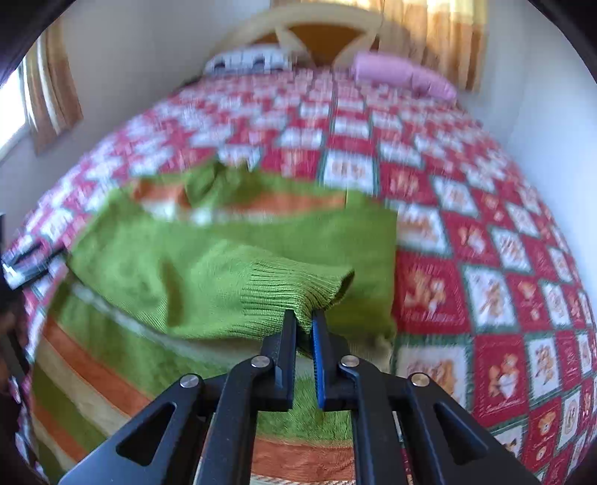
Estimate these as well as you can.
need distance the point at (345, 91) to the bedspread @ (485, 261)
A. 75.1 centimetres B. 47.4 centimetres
A.
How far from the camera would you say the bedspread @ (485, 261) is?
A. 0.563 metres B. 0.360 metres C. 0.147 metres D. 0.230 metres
D.
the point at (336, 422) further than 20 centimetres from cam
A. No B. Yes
A.
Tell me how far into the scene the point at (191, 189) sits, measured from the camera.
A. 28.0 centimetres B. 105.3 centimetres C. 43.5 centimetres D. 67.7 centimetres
A.
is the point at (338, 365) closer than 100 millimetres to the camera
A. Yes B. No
A.
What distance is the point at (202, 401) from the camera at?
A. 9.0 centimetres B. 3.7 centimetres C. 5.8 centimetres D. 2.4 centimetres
C.
